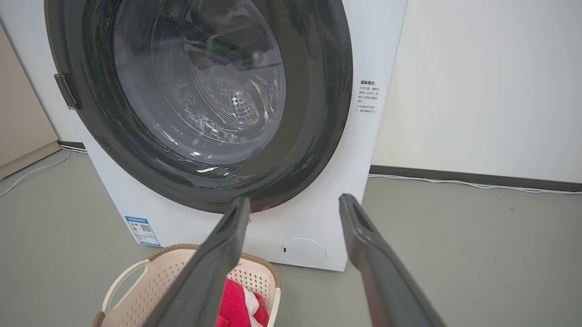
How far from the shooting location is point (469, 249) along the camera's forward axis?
2.098 feet

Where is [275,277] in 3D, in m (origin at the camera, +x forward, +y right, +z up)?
(0.425, -0.031, -0.185)

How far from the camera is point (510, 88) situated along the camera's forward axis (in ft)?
2.493

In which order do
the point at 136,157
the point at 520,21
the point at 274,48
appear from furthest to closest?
the point at 520,21
the point at 136,157
the point at 274,48

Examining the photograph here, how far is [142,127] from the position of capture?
44.5 centimetres

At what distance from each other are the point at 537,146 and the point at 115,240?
5.203 feet

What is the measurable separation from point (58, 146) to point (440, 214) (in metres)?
1.924

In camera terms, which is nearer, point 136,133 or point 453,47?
point 136,133

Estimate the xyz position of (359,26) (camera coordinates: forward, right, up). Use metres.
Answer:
(0.290, 0.091, 0.205)

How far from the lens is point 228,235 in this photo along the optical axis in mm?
84

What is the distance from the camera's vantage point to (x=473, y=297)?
521 mm

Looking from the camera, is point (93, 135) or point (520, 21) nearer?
point (93, 135)

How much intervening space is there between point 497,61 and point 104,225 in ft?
4.737

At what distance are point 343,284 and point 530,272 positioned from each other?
0.511 meters

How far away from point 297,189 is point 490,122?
90.0cm

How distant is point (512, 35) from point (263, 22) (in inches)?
34.34

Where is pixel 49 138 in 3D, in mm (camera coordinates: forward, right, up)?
(1162, -1327, 234)

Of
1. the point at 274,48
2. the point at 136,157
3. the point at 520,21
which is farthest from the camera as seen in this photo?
the point at 520,21

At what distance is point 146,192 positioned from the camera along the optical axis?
0.512 meters

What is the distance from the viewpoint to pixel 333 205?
45.5 cm

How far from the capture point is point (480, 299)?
0.516 m

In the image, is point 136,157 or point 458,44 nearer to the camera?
point 136,157

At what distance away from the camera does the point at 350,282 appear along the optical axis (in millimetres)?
571
